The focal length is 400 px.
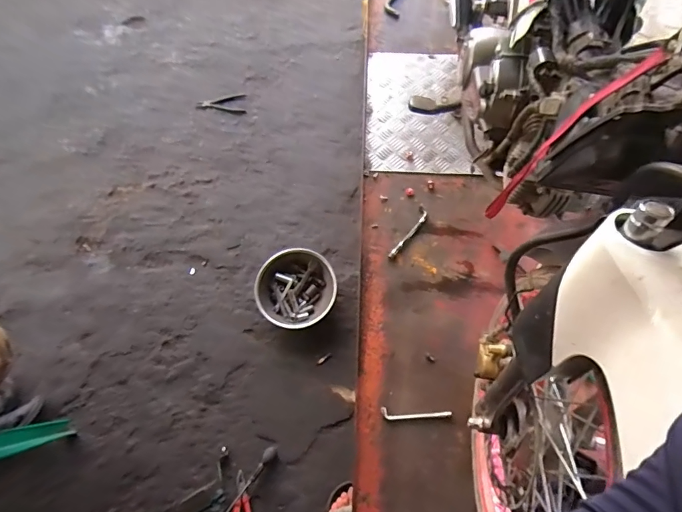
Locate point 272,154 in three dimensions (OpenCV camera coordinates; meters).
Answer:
(-0.271, -0.398, 1.577)

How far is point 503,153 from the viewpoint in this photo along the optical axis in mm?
782

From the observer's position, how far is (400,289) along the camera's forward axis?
976mm

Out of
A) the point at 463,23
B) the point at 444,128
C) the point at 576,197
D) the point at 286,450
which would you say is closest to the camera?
the point at 576,197

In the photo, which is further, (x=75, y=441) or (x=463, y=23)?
(x=75, y=441)

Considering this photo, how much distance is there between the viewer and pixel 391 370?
3.032 feet

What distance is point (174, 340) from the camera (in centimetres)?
133.8

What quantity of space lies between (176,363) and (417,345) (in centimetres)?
82.4

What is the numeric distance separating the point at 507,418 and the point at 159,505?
1073 millimetres

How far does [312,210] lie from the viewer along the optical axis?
1.528 m

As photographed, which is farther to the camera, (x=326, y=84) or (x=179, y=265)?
(x=326, y=84)

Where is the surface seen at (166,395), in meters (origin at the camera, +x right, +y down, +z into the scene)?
(-0.556, 0.444, 1.278)

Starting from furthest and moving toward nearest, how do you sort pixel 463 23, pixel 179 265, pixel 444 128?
pixel 179 265 > pixel 444 128 > pixel 463 23

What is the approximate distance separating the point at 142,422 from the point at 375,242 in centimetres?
92.8

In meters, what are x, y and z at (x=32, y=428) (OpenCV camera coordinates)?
(-0.820, 0.459, 1.064)

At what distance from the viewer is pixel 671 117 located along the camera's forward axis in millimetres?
378

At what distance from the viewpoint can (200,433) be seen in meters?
1.291

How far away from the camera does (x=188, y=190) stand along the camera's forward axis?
156.6 cm

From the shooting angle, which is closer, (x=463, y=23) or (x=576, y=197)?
(x=576, y=197)

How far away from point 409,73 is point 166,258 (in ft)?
3.379

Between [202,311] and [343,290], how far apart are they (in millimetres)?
491

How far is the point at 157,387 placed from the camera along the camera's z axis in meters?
1.276

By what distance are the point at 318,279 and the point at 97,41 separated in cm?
151.0
